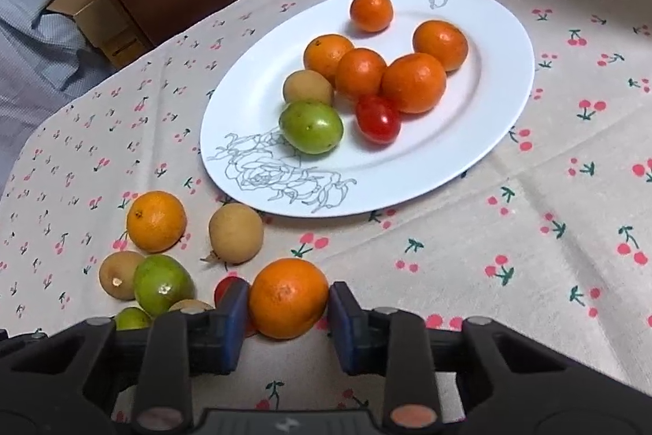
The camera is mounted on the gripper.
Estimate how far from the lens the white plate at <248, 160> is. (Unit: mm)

236 mm

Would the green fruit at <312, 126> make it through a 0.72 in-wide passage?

no

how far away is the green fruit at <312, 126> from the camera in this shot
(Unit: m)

0.211 m

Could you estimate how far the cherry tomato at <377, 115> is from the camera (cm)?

20.1 cm

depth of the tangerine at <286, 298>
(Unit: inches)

5.5 in

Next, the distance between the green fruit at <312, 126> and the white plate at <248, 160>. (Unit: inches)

1.8 in

